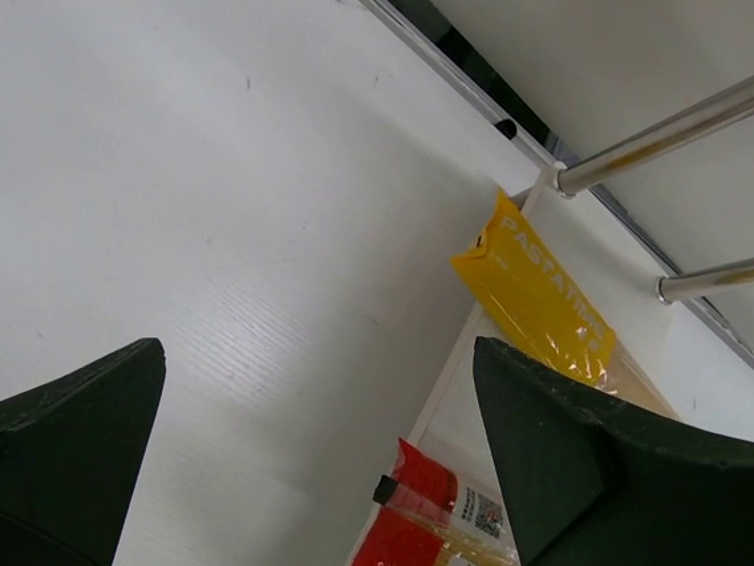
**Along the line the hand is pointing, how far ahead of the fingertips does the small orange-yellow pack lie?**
7.1in

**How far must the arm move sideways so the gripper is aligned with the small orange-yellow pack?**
5.5in to the right

